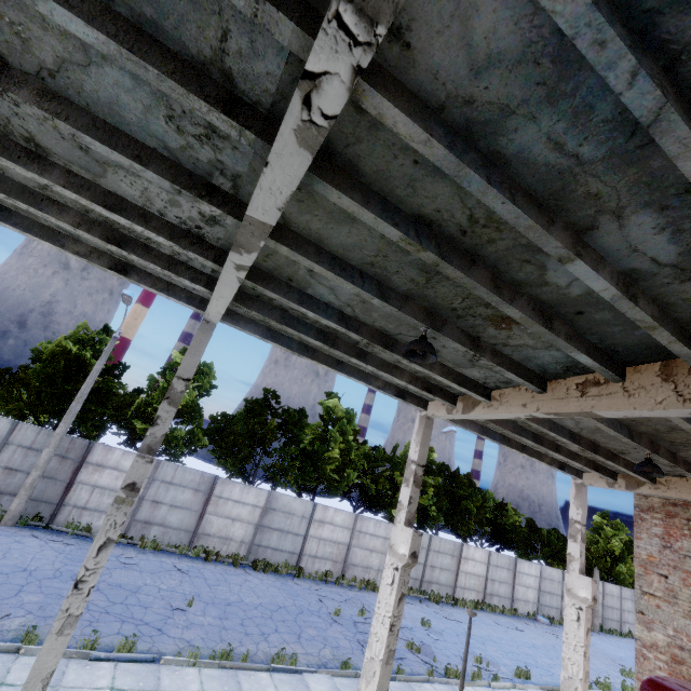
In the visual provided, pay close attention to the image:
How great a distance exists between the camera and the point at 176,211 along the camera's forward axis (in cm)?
488

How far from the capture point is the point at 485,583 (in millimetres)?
25438

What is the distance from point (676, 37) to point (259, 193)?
3.07 meters

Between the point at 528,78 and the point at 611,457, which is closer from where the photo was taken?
the point at 528,78

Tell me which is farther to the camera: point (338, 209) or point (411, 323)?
point (411, 323)

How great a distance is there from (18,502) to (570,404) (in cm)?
1973

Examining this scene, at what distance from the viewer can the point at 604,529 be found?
38.1m

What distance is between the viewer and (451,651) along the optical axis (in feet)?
50.1

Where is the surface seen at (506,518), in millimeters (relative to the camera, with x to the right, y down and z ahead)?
(15038, 16144, 32188)

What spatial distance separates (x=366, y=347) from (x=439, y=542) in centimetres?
2257

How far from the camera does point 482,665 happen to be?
14.7m

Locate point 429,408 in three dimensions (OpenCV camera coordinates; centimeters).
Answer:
(223, 168, 921)

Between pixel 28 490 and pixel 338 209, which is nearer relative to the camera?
pixel 338 209

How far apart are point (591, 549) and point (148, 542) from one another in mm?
43872

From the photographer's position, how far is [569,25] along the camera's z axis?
2027 millimetres

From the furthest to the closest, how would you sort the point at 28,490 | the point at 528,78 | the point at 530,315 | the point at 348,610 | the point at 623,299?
1. the point at 348,610
2. the point at 28,490
3. the point at 530,315
4. the point at 623,299
5. the point at 528,78

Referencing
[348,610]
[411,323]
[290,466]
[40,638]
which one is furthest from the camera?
[290,466]

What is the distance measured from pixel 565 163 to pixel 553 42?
3.16ft

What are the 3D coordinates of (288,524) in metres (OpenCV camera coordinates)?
(-3.25, 10.25, 19.83)

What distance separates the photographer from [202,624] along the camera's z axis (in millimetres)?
11141

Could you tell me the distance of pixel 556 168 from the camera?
10.1 ft

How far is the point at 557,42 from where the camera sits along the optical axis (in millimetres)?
2324

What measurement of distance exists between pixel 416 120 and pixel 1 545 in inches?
712
